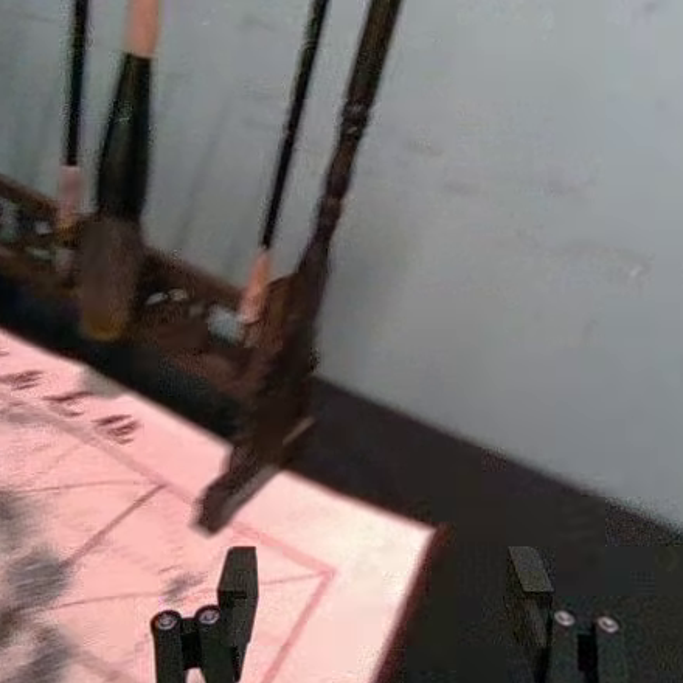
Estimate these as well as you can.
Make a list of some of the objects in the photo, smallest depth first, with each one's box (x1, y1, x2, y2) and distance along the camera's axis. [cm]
calligraphy brush: [239, 0, 329, 343], 28.9 cm
calligraphy brush: [78, 0, 160, 342], 29.2 cm
calligraphy brush: [56, 0, 88, 233], 31.5 cm

